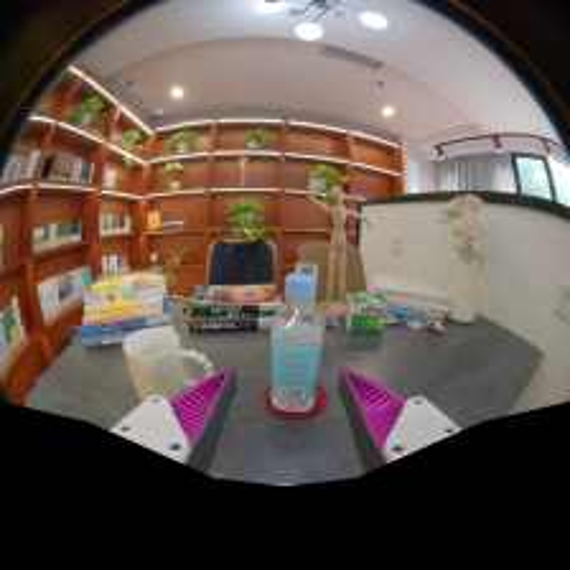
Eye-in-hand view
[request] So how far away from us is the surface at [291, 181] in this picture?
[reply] Looking through the camera, the surface at [291, 181] is about 237.6 centimeters away.
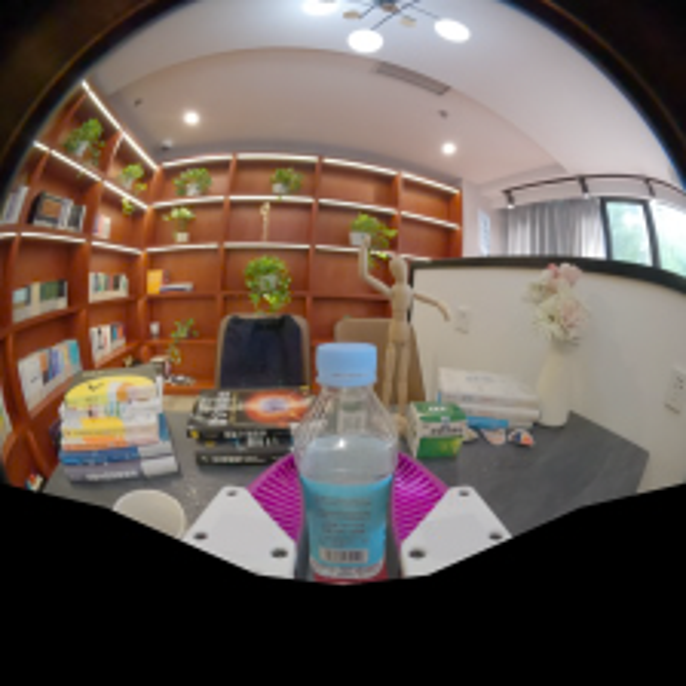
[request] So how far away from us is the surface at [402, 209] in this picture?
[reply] Looking through the camera, the surface at [402, 209] is about 247.1 centimeters away.
